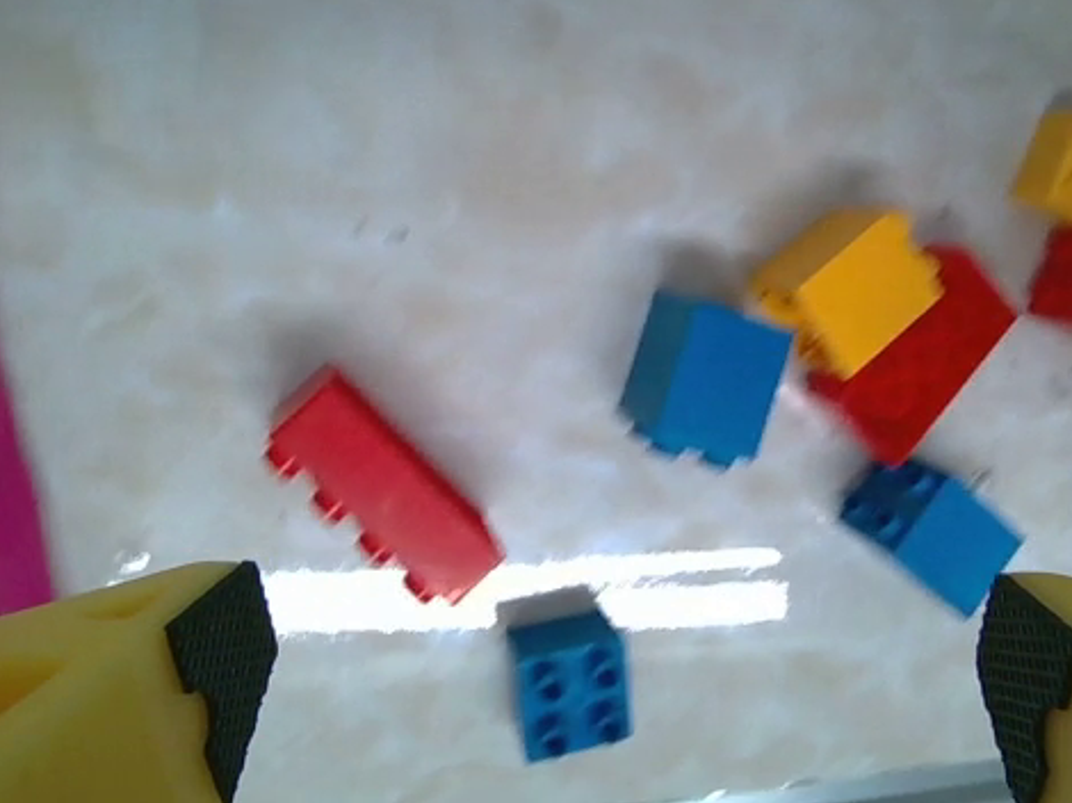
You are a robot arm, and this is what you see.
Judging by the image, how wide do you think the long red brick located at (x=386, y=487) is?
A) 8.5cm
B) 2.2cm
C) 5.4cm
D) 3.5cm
B) 2.2cm

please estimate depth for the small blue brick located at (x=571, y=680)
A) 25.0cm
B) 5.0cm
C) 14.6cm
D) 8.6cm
A) 25.0cm

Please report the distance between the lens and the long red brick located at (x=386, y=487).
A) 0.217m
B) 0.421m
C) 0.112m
A) 0.217m

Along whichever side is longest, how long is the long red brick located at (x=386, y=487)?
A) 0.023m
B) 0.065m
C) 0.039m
B) 0.065m

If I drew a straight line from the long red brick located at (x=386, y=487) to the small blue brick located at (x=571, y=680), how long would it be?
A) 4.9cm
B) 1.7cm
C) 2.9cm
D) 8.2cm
D) 8.2cm

